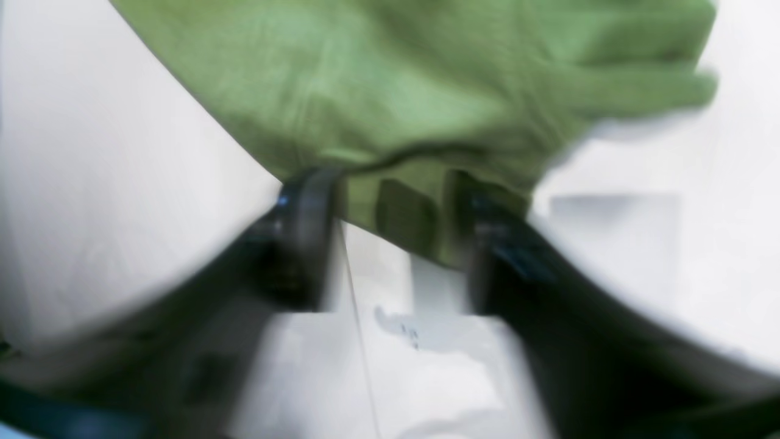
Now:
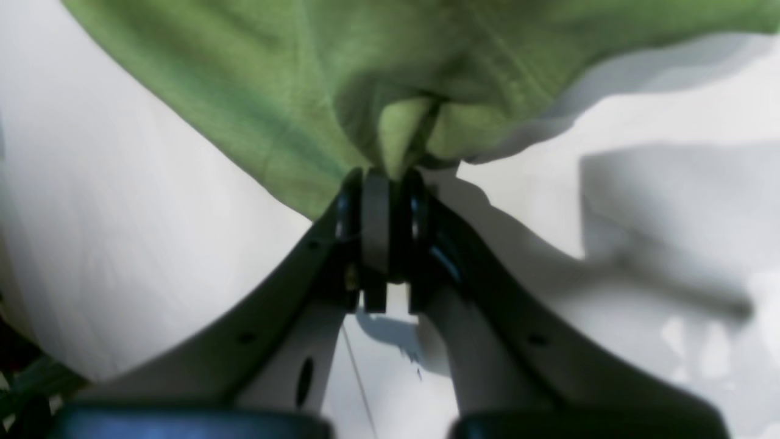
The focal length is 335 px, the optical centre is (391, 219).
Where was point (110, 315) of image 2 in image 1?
[104, 307]
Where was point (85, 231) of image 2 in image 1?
[92, 224]
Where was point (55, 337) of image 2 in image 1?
[21, 331]
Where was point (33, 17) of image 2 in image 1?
[74, 27]
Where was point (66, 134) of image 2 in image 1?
[91, 134]
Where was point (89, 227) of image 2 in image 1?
[98, 220]
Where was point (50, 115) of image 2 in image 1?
[74, 115]
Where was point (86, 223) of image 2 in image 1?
[96, 217]
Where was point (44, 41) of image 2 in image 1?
[83, 50]
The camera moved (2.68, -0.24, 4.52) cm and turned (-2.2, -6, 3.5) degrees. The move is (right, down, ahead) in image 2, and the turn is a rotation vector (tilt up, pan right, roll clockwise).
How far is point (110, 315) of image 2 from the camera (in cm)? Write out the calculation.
Same point in image 1: (104, 307)
Lens distortion: small
Without the rotation = (104, 307) rotated by (2.2, 6, -3.5) degrees = (167, 302)
Shift in x = 167 − 110 = 57 px
Pixels from centre = 167 − 391 = -224 px
Depth = (focal length × move right − pixels from centre × move ahead) / shift = (335 × 2.68 − (-224) × 4.52) / 57 = (897.8 − (-1012.48)) / 57 = 1910.28 / 57 = 33.5 cm
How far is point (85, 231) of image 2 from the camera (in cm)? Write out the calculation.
Same point in image 1: (92, 224)
Lens distortion: small
Without the rotation = (92, 224) rotated by (2.2, 6, -3.5) degrees = (150, 227)
Shift in x = 150 − 85 = 65 px
Pixels from centre = 150 − 391 = -241 px
Depth = (focal length × move right − pixels from centre × move ahead) / shift = (335 × 2.68 − (-241) × 4.52) / 65 = (897.8 − (-1089.32)) / 65 = 1987.12 / 65 = 30.6 cm
